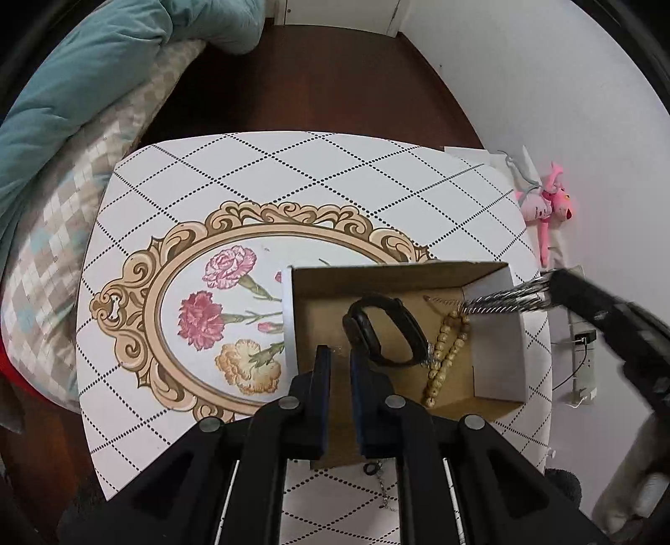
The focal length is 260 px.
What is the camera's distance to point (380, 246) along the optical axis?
238 mm

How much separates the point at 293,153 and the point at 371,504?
1.191 feet

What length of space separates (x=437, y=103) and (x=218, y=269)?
4.679 ft

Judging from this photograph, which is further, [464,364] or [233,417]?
[464,364]

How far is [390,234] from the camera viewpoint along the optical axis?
0.243 metres

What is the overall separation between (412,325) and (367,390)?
5.09 inches

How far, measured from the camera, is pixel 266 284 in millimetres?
210

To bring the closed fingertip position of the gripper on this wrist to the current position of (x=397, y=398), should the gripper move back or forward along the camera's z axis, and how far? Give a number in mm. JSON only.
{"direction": "back", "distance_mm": 51}

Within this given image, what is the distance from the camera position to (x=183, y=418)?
0.167 meters

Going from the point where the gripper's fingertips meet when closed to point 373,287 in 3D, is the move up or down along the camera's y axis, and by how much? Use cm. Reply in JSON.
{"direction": "up", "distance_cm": 3.3}

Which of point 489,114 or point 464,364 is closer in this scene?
point 464,364

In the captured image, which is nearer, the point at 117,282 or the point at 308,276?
the point at 308,276

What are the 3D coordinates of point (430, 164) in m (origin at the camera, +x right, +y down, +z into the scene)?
(0.116, -0.151, 0.282)

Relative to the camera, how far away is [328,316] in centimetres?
21.0

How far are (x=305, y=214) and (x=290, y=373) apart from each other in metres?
0.153

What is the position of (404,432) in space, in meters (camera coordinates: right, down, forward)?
(0.019, 0.043, 0.064)

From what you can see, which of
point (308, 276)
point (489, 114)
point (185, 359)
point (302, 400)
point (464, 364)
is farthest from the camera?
point (489, 114)

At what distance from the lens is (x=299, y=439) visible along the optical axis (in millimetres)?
68

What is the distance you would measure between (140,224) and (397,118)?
1.097m

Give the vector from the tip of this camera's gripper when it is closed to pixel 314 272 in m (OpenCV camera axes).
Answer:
(-0.014, -0.042, 0.023)

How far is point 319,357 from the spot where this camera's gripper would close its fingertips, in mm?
21

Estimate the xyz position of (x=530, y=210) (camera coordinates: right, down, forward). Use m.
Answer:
(0.564, -0.218, 0.571)

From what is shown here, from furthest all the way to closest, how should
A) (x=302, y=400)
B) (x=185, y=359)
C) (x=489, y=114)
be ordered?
(x=489, y=114), (x=185, y=359), (x=302, y=400)

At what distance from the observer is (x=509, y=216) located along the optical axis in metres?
0.290

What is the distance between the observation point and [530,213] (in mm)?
577

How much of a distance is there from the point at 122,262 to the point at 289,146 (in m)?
0.215

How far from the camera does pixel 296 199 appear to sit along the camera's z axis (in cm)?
23.4
